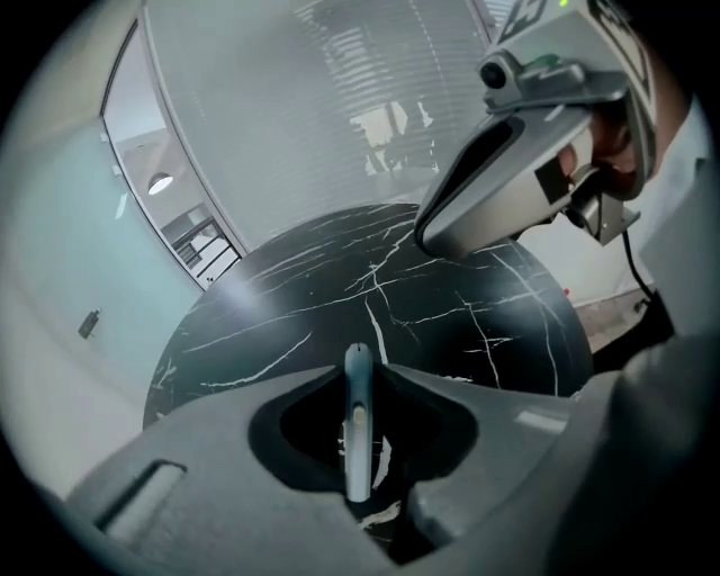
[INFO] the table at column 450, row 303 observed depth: 6.9 in
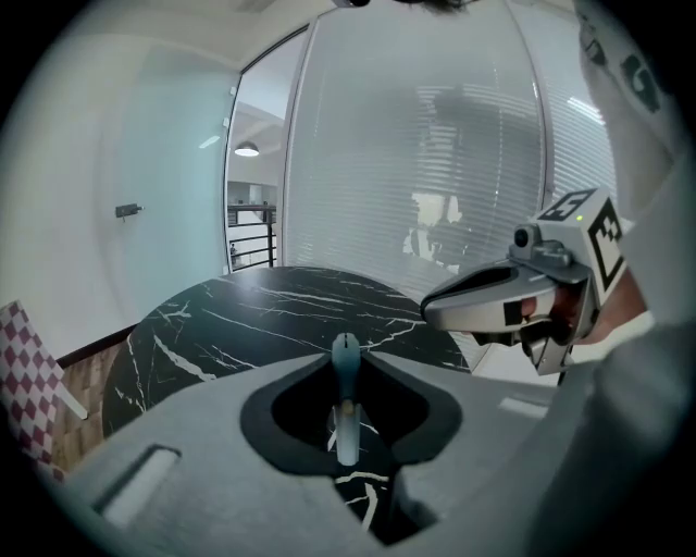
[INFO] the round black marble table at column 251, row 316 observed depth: 14.7 in
